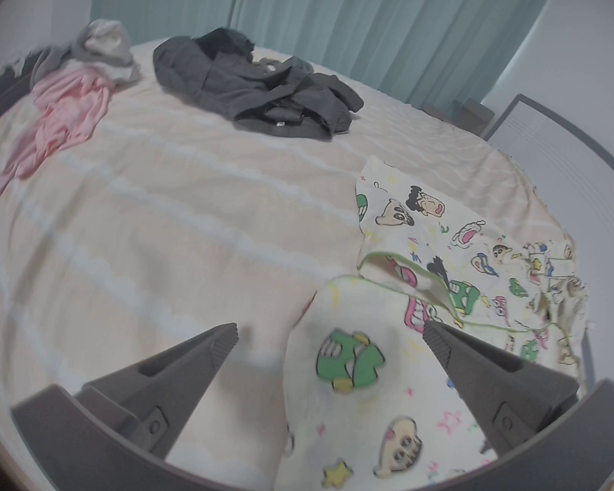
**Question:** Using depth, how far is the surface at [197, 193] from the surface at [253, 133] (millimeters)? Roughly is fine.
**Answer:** 135 millimeters.

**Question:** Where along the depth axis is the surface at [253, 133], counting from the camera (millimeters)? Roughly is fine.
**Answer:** 248 millimeters.

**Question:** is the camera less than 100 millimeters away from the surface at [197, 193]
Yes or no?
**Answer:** No.

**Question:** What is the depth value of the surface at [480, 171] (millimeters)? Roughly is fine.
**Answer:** 414 millimeters.

